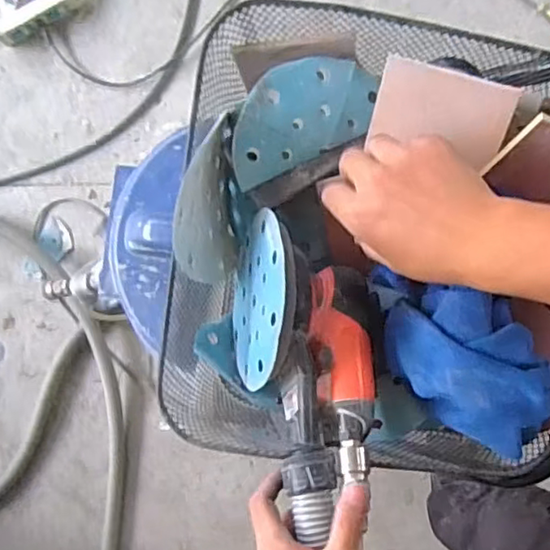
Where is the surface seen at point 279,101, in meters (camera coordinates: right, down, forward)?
(0.006, -0.131, 0.512)

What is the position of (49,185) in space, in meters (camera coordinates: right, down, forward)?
(-0.490, -0.178, 1.419)

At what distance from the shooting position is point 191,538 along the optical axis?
129.3cm

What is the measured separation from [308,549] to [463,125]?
0.335m

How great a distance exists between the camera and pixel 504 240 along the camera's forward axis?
0.368m

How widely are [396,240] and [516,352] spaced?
0.131 m

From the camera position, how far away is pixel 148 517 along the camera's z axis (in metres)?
1.299

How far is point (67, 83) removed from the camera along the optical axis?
1427 mm

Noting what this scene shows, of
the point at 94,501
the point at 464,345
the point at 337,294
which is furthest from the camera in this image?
the point at 94,501

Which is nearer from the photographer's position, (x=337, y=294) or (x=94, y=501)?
(x=337, y=294)

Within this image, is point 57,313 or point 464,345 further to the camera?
point 57,313

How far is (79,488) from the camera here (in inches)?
52.03

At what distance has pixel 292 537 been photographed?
1.391ft

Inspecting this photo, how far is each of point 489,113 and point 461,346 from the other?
173mm

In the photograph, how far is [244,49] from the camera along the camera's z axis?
1.734 ft

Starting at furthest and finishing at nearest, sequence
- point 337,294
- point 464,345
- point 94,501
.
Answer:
point 94,501
point 337,294
point 464,345

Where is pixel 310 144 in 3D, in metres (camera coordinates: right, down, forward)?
(0.032, -0.101, 0.522)

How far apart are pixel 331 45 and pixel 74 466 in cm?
113.0

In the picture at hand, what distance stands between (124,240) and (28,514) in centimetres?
96.6

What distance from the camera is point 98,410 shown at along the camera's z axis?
4.342ft

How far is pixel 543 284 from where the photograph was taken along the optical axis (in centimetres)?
36.0

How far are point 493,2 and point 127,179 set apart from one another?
96.2 cm
